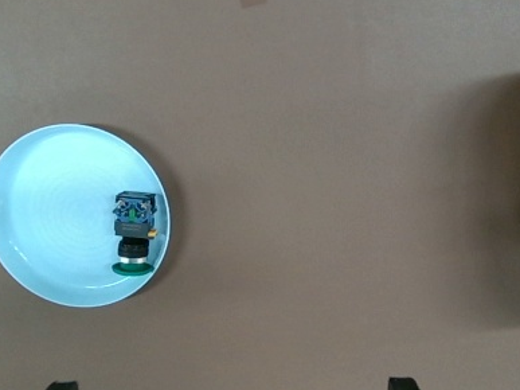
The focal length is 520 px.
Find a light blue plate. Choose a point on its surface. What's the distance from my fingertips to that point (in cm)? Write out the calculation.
Where the fingertips would meet: pixel (237, 389), depth ≈ 16.4 cm
Light blue plate: pixel (53, 186), depth ≈ 52.1 cm
Forward = object depth − fingertip depth = 52.1 − 16.4 = 35.7 cm
Right of the fingertips ≈ -20.8 cm
Down from the fingertips ≈ -6.9 cm
Distance = √(forward² + right² + down²) = √(35.7² + (-20.8)² + (-6.9)²) = 41.9 cm
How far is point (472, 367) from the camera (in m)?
0.545
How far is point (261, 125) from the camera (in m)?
0.503
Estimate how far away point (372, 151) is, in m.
0.504
